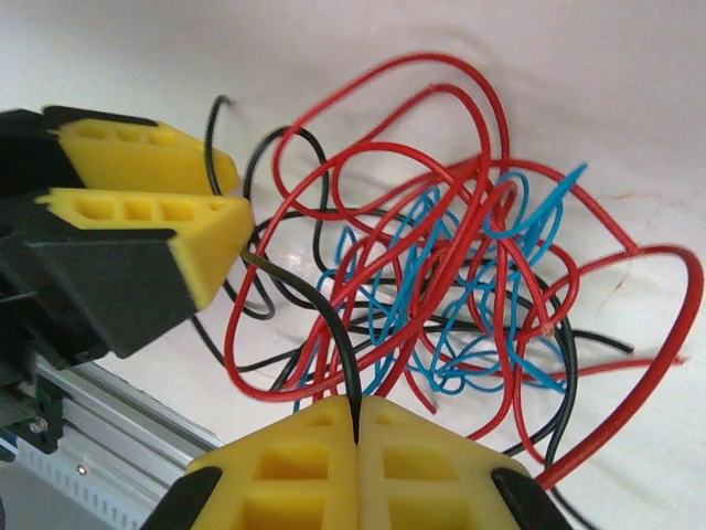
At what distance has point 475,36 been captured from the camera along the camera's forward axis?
16.0 cm

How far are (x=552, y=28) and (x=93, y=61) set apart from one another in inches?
8.86

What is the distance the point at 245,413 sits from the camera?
0.266 metres

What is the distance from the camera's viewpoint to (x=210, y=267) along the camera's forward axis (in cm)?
14.7

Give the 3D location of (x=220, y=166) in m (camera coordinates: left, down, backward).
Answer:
(0.053, -0.040, -0.175)

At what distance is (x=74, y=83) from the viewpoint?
24.0cm

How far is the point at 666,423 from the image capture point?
6.91 inches

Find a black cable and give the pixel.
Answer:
(333, 332)

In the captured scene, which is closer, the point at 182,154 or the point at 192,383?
the point at 182,154

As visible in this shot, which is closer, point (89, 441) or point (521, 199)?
point (521, 199)

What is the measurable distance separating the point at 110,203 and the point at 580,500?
9.13 inches

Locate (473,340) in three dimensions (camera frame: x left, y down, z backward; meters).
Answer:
(-0.055, 0.034, -0.193)

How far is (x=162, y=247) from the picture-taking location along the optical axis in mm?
129

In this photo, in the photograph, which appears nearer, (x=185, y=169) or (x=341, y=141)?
(x=185, y=169)

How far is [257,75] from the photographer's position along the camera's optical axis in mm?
198

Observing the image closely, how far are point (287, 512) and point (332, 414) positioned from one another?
0.078 feet

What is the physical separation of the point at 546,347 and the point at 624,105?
0.322 ft

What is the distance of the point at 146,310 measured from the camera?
142 millimetres
